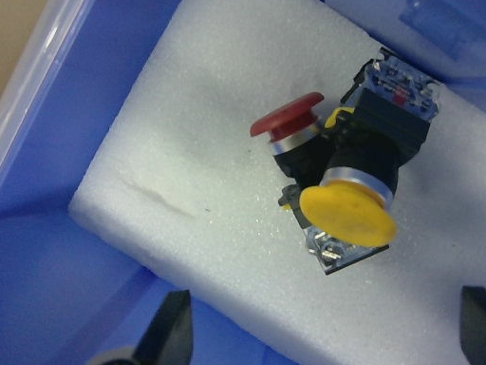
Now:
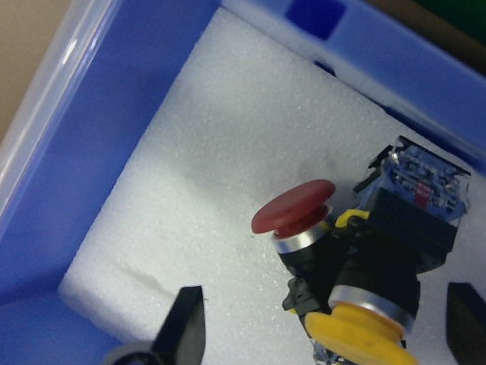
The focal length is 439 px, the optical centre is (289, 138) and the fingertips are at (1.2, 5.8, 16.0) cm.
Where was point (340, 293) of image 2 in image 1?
[330, 173]
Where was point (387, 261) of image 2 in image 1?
[371, 148]
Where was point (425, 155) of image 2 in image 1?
[403, 64]
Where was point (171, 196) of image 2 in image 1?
[175, 114]
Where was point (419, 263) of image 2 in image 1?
[397, 154]
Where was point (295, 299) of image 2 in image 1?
[289, 197]
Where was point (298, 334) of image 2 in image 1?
[291, 238]
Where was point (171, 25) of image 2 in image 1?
out of view
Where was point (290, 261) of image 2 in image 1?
[284, 161]
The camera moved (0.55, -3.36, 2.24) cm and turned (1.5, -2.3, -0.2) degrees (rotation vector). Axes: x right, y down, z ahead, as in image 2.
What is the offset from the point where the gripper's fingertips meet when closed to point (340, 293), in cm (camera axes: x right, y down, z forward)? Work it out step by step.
Match in image 1: (330, 173)
Lens distortion: small
Without the rotation = (330, 173) rotated by (-1.5, 2.3, 0.2) degrees = (348, 185)
Shift in y = 185 − 293 = -108 px
Pixels from centre = 185 − 138 = 47 px
Depth = (focal length × move down − pixels from centre × move ahead) ÷ shift = (439 × (-3.36) − 47 × 2.24) ÷ (-108) = (-1475.04 − 105.28) ÷ (-108) = -1580.32 ÷ (-108) = 14.6 cm
Right of the camera = (x − centre x) × depth ÷ focal length = (340 − 289) × 14.6 ÷ 439 = 1.7 cm
Down from the camera = (y − centre y) × depth ÷ focal length = (293 − 138) × 14.6 ÷ 439 = 5.2 cm
Offset = (right, down, depth) − fingertips = (1.7, 5.2, 14.6) − (1.2, 5.8, 16.0) = (0.5, -0.6, -1.4) cm
Between the fingers? yes
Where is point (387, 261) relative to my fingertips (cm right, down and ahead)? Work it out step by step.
Match in image 1: (371, 148)
Lens distortion: small
Without the rotation = (371, 148) rotated by (-1.5, 2.3, 0.2) degrees = (389, 160)
Shift in y = 160 − 261 = -101 px
Pixels from centre = 160 − 138 = 22 px
Depth = (focal length × move down − pixels from centre × move ahead) ÷ shift = (439 × (-3.36) − 22 × 2.24) ÷ (-101) = (-1475.04 − 49.28) ÷ (-101) = -1524.32 ÷ (-101) = 15.1 cm
Right of the camera = (x − centre x) × depth ÷ focal length = (387 − 289) × 15.1 ÷ 439 = 3.4 cm
Down from the camera = (y − centre y) × depth ÷ focal length = (261 − 138) × 15.1 ÷ 439 = 4.2 cm
Offset = (right, down, depth) − fingertips = (3.4, 4.2, 15.1) − (1.2, 5.8, 16.0) = (2.2, -1.6, -0.9) cm
Between the fingers? maybe
